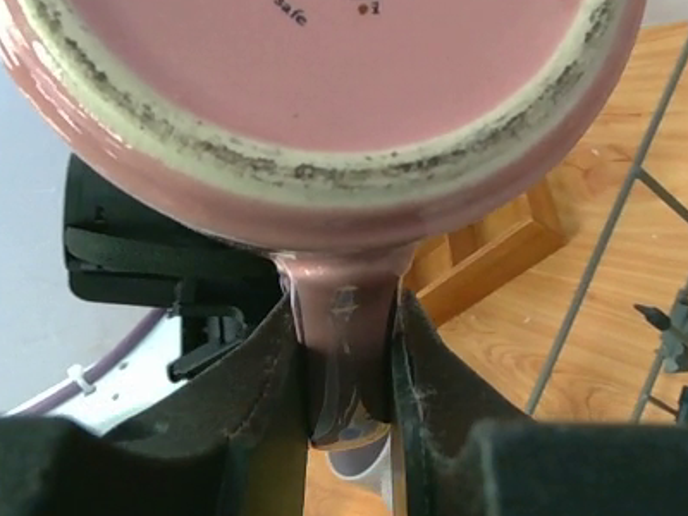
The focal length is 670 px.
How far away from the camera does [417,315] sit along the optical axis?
12.5 centimetres

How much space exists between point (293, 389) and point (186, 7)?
0.175 ft

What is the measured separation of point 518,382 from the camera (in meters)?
0.544

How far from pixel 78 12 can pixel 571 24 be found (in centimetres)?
5.8

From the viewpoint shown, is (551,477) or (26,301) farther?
(26,301)

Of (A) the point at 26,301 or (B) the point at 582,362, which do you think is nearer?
(B) the point at 582,362

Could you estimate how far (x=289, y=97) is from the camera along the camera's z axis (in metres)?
0.077

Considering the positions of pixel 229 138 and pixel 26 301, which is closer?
pixel 229 138

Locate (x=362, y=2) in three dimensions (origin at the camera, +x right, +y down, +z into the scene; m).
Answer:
(0.002, -0.030, 0.078)

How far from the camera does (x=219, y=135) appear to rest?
0.076m

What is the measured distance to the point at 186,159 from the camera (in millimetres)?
75

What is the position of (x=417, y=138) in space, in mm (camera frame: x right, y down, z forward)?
(9, -14, 78)

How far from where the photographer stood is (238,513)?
60 mm

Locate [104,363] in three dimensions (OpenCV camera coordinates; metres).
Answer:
(-0.132, 0.058, 0.380)

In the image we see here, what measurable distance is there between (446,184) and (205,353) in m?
0.279

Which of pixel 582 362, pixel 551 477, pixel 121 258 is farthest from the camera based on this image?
pixel 582 362

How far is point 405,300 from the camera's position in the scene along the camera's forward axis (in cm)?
13.2

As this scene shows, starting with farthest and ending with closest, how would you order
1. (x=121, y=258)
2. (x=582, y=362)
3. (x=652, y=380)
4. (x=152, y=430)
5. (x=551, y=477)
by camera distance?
(x=582, y=362), (x=652, y=380), (x=121, y=258), (x=152, y=430), (x=551, y=477)

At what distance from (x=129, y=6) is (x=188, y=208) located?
0.080 ft

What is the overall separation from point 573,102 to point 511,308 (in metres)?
0.521

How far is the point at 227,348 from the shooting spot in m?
0.336

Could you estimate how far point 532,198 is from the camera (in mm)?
564
